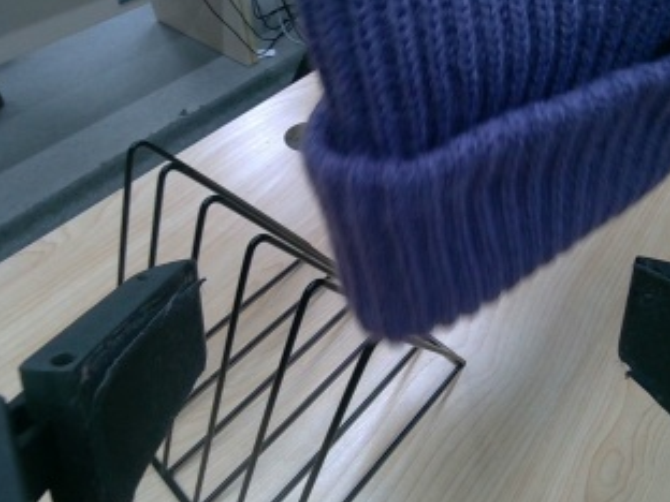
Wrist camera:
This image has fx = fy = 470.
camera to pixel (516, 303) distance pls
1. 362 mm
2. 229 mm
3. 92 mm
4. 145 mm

1.

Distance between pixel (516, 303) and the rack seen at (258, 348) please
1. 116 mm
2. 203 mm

2.

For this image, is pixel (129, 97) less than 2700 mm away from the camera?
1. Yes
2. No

1.

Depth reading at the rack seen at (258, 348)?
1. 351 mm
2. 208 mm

1.

